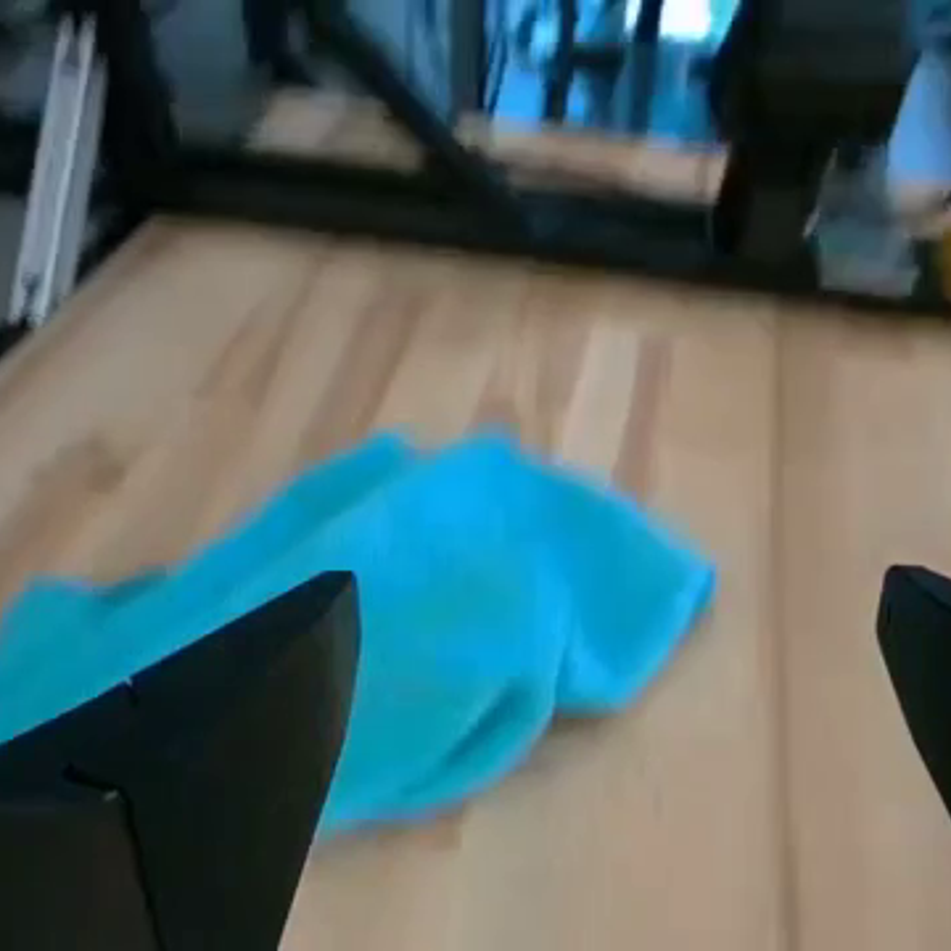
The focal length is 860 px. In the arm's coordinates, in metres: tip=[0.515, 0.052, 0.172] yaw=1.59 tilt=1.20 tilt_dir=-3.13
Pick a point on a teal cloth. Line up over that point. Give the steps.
Teal cloth: at (529, 590)
Where the gripper would land: below the image
Gap right in the image ≈ -0.019 m
Gap up in the image ≈ 0.113 m
Image right, in the arm's axes = (cos(yaw), sin(yaw)) = (cos(1.59), sin(1.59)) = (-0.019, 1.000)
Image up, in the arm's axes = (-sin(yaw), cos(yaw)) = (-1.000, -0.019)
Move = gap right × image right + gap up × image up = -0.019 × (-0.019, 1.000) + 0.113 × (-1.000, -0.019) = (-0.113, -0.021) m
Target = tip + move = (0.515, 0.052) + (-0.113, -0.021) = (0.402, 0.031) m
Distance to move = √((-0.113)² + (-0.021)²) = 0.115 m
Lined up already (within 0.02 m)? 0.115 ≥ 0.02, so no
